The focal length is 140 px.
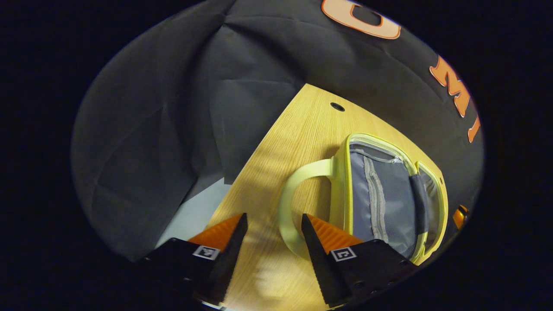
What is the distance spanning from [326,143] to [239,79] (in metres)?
0.45

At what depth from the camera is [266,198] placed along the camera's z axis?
0.16 metres

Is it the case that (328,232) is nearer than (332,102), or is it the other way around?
(328,232)

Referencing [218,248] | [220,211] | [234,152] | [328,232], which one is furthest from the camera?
[234,152]

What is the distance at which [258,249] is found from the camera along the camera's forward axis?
117 millimetres

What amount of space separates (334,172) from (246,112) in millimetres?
510

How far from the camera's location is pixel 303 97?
39.0 centimetres

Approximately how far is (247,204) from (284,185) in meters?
0.06

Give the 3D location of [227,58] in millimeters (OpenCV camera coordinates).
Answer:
(-190, -433, 376)

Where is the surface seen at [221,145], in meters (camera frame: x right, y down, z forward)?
(-0.288, -0.068, 0.680)

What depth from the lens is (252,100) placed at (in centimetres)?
53.7

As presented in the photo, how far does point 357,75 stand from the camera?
0.37 metres

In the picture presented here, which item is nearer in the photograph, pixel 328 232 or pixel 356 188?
pixel 328 232

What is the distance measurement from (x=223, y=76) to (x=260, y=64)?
0.517 feet

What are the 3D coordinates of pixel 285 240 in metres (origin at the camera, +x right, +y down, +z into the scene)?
(0.010, 0.104, 0.123)

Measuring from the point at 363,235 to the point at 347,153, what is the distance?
137mm

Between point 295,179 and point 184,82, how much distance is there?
1.713 ft

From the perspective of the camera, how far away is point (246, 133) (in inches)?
25.62

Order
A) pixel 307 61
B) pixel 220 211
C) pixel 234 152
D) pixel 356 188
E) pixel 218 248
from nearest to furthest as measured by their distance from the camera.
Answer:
pixel 218 248 → pixel 220 211 → pixel 356 188 → pixel 307 61 → pixel 234 152

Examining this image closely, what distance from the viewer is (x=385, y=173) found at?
21.4cm

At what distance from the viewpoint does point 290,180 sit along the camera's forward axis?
17.9cm

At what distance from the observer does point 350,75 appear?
0.38 metres

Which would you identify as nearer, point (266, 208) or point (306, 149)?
point (266, 208)
